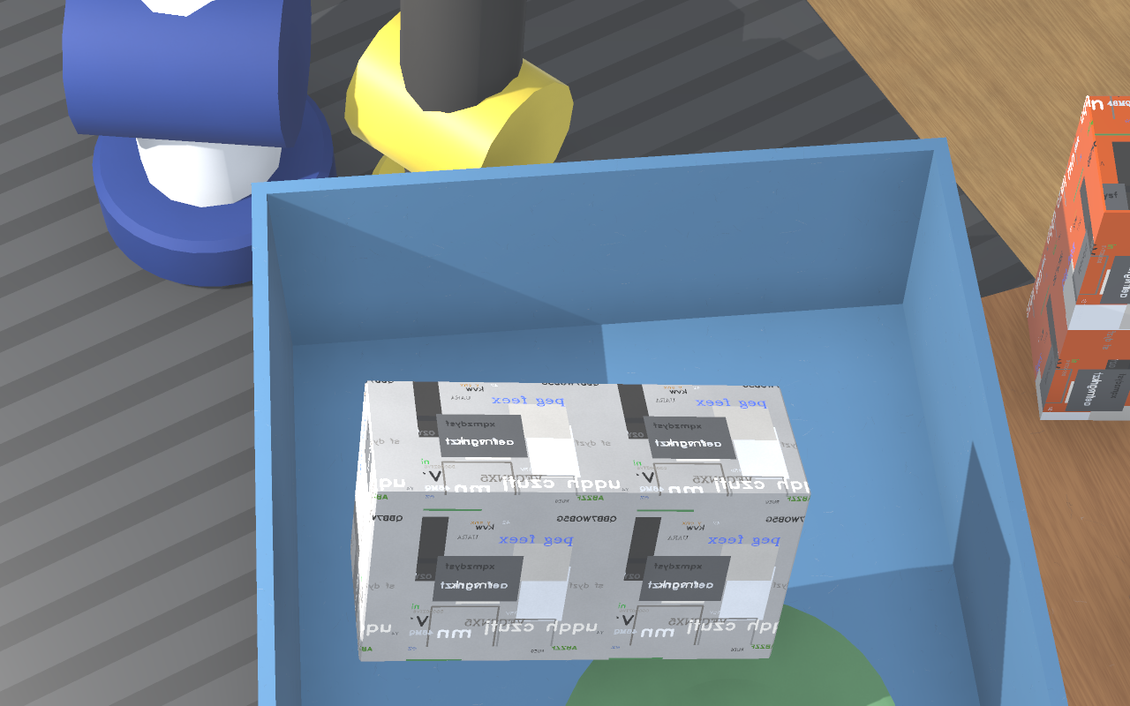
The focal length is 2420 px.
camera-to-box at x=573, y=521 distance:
36.1 inches
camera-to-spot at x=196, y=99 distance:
41.5 inches
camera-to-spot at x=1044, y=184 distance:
88.9 inches
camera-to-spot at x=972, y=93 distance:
91.2 inches
